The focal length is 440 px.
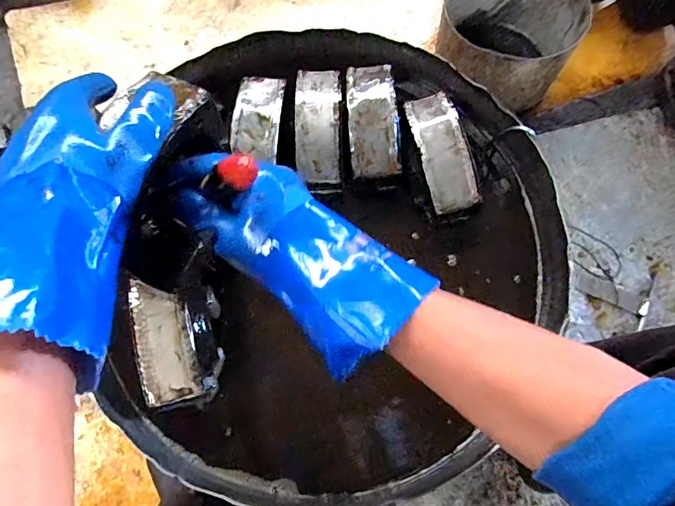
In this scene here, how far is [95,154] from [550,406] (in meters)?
0.322

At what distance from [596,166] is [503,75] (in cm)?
30.2

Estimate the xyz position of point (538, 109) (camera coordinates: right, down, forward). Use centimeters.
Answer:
(46.0, -32.8, 101.2)

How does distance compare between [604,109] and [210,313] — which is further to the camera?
[604,109]

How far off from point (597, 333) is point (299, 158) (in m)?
0.718

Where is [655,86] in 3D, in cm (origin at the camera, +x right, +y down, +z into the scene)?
(75.0, -39.2, 104.5)

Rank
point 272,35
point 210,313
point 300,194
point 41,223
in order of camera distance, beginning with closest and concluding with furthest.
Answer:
point 41,223
point 300,194
point 210,313
point 272,35

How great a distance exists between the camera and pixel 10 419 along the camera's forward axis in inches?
7.64

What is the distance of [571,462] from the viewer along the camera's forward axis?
25.3cm

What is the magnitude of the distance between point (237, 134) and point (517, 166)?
36.2 centimetres

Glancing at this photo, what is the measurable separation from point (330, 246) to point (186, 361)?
0.248 m

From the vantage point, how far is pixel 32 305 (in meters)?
0.207

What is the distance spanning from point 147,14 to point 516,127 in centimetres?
97.0

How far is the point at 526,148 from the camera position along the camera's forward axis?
54.7 centimetres

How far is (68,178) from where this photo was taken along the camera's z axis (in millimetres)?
268

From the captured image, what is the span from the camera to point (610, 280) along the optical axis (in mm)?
908

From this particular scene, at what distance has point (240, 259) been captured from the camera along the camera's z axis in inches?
12.78

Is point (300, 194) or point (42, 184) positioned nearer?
point (42, 184)

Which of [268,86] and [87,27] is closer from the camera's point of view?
[268,86]

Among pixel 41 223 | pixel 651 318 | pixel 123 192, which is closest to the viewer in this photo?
pixel 41 223

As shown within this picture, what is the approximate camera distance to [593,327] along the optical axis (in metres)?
0.886

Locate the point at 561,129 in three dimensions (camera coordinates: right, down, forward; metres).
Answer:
(0.500, -0.274, 0.985)

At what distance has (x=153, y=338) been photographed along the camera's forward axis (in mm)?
462
